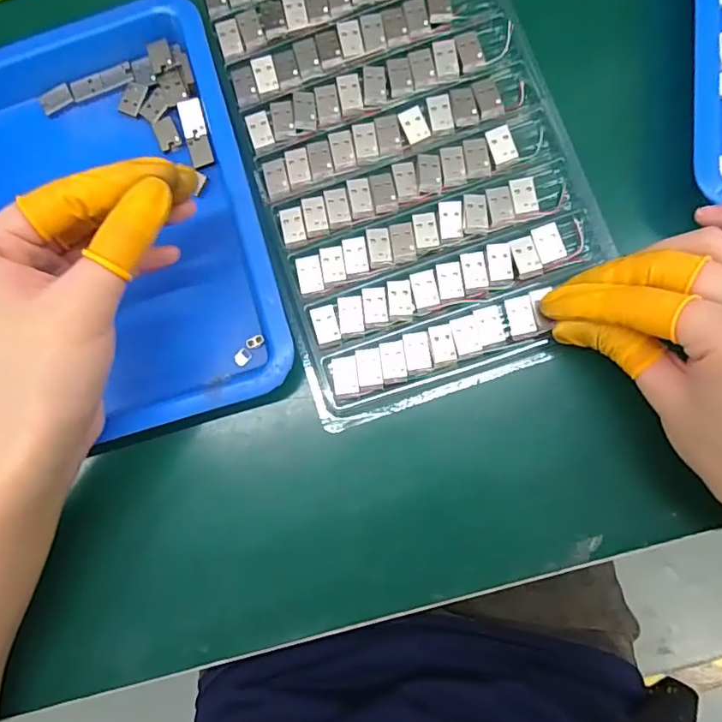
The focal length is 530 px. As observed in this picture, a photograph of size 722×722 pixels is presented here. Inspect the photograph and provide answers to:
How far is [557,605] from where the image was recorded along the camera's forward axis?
0.416m

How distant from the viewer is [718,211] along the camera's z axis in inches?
9.03

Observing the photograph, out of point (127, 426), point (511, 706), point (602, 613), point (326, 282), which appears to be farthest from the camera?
point (602, 613)

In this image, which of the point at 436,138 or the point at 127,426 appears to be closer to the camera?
the point at 127,426

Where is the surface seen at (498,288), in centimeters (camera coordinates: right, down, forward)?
(6.8, -3.6, 26.5)

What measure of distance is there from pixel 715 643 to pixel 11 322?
3.779ft

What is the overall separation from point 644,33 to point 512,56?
63mm

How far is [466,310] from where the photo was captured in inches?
10.35

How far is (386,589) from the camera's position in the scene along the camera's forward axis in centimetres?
25.5

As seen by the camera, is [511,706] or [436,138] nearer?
[436,138]

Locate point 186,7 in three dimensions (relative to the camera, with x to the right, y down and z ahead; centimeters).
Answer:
(-9.0, -18.1, 27.0)

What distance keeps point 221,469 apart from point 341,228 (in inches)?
5.48

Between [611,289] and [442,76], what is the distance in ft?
0.475

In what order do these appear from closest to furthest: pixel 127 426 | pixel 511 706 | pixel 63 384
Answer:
pixel 63 384
pixel 127 426
pixel 511 706

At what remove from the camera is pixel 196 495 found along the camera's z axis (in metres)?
0.268

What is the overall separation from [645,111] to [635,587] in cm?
94.0

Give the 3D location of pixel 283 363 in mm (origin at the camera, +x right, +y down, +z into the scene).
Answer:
(-37, 1, 247)

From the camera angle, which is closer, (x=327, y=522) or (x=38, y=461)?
(x=38, y=461)

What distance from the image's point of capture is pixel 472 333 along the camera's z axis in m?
0.261

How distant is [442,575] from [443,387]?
0.092m

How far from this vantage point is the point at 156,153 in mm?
281

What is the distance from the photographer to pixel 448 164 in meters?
0.273

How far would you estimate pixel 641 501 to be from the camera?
0.258 m
